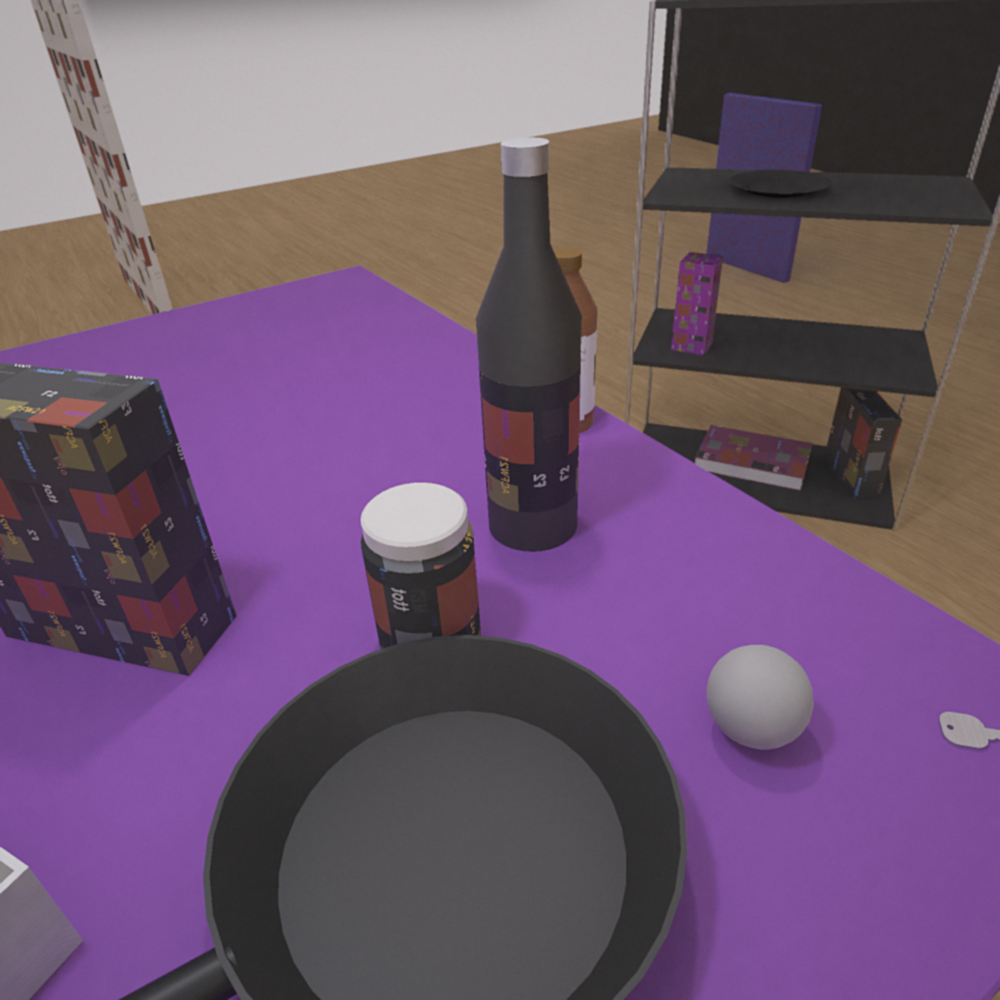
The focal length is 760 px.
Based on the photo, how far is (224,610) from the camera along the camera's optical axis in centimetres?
55.9

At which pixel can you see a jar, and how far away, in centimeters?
(420,564), 46.5 centimeters

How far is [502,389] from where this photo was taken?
54.5cm

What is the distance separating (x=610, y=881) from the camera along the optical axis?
396 millimetres

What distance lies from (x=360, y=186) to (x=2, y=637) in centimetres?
420.2

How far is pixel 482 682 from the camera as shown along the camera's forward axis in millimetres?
487

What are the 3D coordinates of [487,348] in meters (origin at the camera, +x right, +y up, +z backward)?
(-0.009, 0.106, -0.536)

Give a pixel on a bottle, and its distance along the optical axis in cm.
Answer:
(529,368), 52.9 cm

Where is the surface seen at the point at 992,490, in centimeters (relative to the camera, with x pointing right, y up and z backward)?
(110.7, 2.1, -171.8)

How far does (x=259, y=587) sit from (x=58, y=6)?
2428 millimetres

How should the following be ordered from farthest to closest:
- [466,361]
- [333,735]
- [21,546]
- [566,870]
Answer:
[466,361] > [21,546] > [333,735] > [566,870]

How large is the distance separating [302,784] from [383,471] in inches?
13.64

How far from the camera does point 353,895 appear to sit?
396 millimetres

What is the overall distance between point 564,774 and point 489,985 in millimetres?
120

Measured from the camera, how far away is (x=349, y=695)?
47.0cm

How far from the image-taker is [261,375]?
36.04 inches

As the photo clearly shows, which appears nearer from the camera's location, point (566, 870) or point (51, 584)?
point (566, 870)

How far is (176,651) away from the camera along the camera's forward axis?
51.5 centimetres
